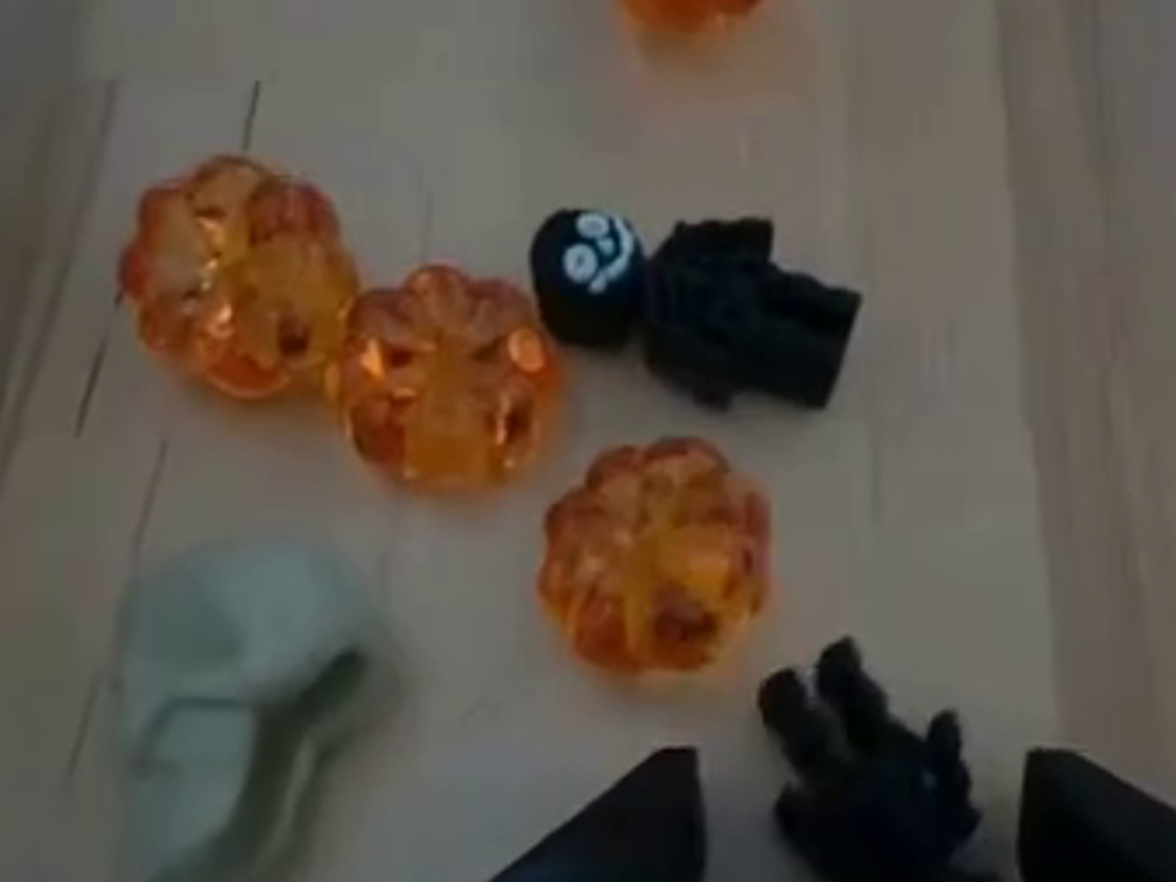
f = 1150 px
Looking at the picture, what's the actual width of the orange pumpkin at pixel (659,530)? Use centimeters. 2 cm
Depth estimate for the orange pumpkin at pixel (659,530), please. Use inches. 4 in
